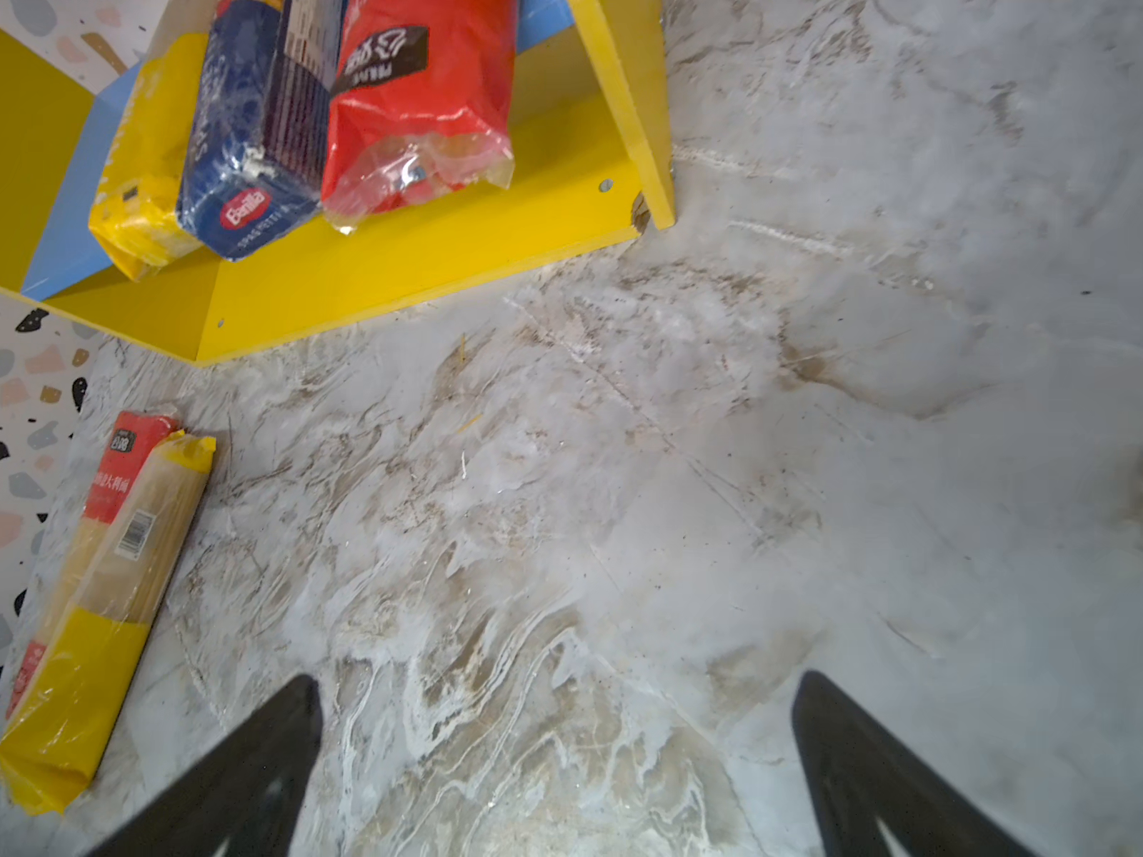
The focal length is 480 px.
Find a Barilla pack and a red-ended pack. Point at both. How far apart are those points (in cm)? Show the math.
Barilla pack: at (256, 144), depth ~ 18.9 cm
Red-ended pack: at (418, 141), depth ~ 17.4 cm
Offset across the image ~ 6.9 cm
Depth offset = 18.9 - 17.4 = 1.5 cm
Straight-line distance = sqrt(offset across the image**2 + depth offset**2) = sqrt(6.9**2 + 1.5**2) = 7.1 cm
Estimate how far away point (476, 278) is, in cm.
36.0
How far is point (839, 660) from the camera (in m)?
0.21
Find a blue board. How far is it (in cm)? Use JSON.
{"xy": [71, 257], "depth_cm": 35.8}
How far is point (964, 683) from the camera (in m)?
0.19
